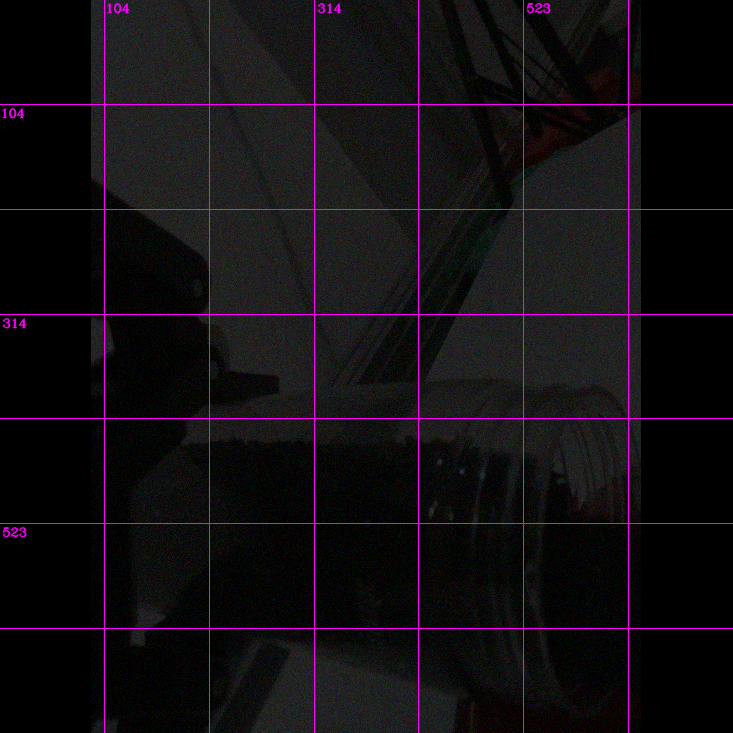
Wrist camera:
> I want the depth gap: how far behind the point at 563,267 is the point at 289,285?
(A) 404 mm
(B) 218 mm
(B) 218 mm
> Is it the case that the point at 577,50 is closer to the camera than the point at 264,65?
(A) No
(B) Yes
(A) No
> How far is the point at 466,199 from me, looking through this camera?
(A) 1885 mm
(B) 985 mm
(B) 985 mm
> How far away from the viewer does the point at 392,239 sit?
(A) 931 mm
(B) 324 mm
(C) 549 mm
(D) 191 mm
(A) 931 mm
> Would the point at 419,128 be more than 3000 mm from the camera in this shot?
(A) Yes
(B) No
(B) No
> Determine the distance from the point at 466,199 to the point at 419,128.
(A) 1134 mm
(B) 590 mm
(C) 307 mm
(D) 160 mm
(D) 160 mm
